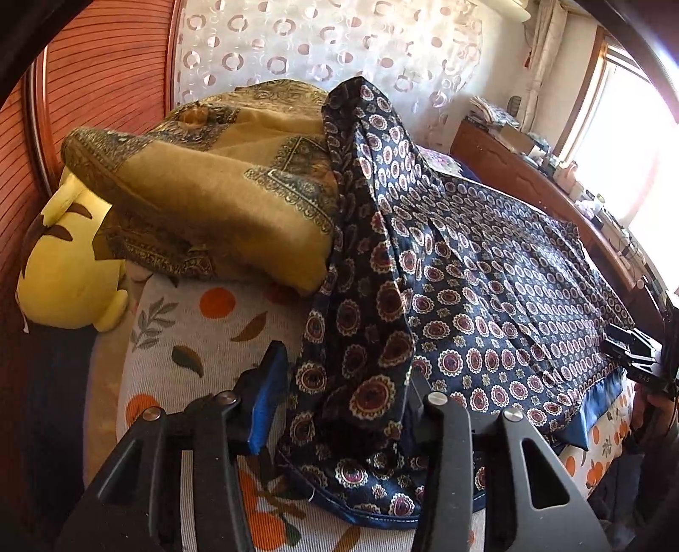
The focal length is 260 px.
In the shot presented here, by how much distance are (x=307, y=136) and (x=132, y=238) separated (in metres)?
0.140

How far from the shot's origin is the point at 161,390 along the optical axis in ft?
0.311

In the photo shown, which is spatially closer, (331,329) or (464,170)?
(331,329)

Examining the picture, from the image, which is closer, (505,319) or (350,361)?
(350,361)

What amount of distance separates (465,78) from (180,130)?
224.2 centimetres

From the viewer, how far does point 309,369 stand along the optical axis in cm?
10.7

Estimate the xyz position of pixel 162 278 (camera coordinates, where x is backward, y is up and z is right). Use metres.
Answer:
(-0.132, 0.004, -0.102)

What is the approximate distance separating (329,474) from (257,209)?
0.367 ft

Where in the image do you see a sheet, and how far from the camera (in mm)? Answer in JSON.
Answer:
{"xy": [191, 335], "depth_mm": 116}

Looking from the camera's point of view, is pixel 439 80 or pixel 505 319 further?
pixel 439 80

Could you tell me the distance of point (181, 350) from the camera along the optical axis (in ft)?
0.360

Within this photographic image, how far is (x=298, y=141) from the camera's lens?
6.47 inches

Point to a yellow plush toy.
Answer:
(67, 271)

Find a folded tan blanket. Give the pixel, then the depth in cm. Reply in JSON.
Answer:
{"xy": [211, 190], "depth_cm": 9.7}

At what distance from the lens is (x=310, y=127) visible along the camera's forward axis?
192 mm

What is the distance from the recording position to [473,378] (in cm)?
12.0

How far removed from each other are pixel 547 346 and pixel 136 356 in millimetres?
284

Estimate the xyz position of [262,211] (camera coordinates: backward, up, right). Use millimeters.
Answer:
(-103, 30, -29)

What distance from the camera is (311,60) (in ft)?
4.213

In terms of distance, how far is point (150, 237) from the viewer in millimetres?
116
